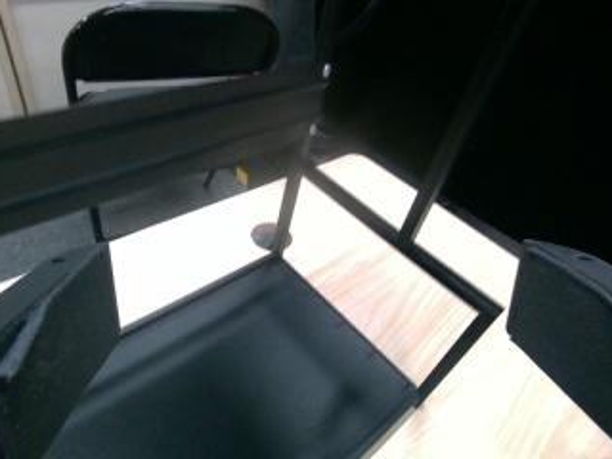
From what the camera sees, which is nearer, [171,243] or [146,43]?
[171,243]

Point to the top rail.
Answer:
(87, 163)

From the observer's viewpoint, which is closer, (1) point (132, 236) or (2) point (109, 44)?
(1) point (132, 236)

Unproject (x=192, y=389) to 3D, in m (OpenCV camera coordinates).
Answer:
(-0.088, 0.123, 0.313)

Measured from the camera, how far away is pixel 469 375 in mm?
372

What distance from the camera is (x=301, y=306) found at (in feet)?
1.30

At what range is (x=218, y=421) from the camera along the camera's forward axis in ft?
0.97

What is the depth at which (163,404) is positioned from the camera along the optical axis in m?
0.30

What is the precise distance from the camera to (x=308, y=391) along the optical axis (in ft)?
1.08

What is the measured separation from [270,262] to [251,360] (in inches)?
4.62

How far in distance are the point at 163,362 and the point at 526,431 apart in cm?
29.4

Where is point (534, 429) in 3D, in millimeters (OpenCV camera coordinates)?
(181, 159, 344)

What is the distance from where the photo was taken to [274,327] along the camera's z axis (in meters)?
0.37

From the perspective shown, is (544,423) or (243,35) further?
(243,35)

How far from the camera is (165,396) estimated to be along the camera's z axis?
0.30m

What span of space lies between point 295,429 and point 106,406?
13.9cm

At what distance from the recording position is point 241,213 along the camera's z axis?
49.5cm

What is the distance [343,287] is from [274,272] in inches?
2.83
